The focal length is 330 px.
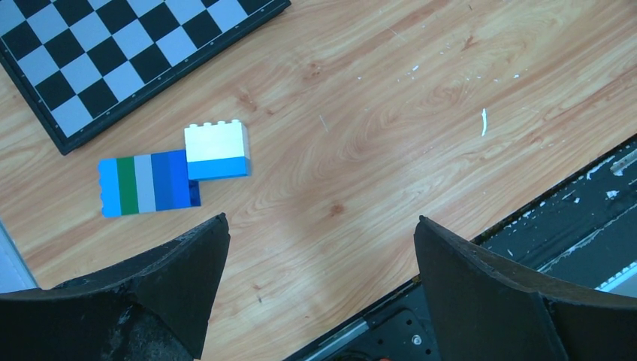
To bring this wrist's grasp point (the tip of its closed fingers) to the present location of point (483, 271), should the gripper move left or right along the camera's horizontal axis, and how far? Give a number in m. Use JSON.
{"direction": "right", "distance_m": 0.044}

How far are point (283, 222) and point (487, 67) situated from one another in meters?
0.314

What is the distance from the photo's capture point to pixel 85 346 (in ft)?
0.197

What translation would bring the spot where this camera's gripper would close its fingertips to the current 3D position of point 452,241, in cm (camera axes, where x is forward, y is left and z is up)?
(-3.8, -4.6, -0.3)

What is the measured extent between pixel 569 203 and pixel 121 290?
0.469 m

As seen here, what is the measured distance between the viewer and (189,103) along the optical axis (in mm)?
392

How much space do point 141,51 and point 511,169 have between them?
46.1 centimetres

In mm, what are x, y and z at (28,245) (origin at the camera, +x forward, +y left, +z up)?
(380, 351, -73)

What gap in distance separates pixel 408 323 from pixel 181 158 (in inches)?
12.53

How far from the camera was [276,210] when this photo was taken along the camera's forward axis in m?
0.386

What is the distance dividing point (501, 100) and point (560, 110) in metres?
0.075

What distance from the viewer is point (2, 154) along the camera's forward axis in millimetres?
385

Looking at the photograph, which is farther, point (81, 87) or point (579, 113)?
point (579, 113)

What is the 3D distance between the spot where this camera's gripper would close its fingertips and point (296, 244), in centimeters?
24.3

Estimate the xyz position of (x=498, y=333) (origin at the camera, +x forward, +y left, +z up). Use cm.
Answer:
(7.8, -4.2, -3.7)

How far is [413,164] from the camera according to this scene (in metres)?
0.391

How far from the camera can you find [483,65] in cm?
39.8

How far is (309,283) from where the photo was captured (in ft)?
1.254

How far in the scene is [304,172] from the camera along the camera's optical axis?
15.32 inches

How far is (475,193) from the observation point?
39.0cm

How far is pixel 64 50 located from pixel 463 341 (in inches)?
19.10

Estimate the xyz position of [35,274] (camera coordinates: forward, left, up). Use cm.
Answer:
(37.9, 34.1, -10.7)

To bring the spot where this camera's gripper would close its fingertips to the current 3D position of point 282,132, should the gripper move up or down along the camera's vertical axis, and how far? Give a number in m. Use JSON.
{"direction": "up", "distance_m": 0.079}
